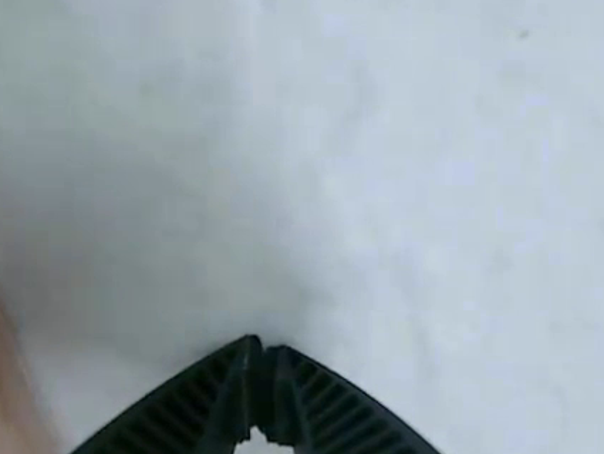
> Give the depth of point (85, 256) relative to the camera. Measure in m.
Depth: 0.109m.
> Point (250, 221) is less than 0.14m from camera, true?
yes
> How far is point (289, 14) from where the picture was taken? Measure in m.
Around 0.093m.
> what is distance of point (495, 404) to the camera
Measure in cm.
It's roughly 11.9cm from the lens.
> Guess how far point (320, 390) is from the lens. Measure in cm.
Point (320, 390) sits about 10.7cm away.
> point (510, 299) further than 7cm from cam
yes
